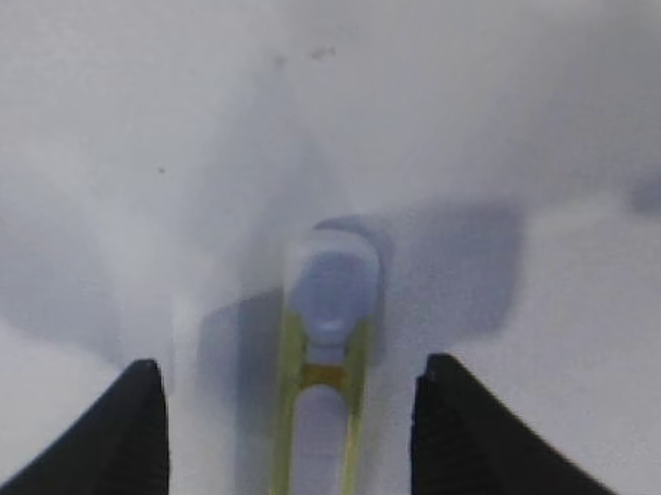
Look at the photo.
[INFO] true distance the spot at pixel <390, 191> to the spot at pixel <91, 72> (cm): 5.3
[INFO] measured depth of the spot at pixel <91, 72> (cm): 11.4
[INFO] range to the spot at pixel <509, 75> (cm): 11.7
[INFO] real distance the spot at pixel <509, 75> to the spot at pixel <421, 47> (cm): 1.5
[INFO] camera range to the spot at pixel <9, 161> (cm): 11.8
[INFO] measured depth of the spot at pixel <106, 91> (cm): 11.5
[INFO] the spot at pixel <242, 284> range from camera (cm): 12.6
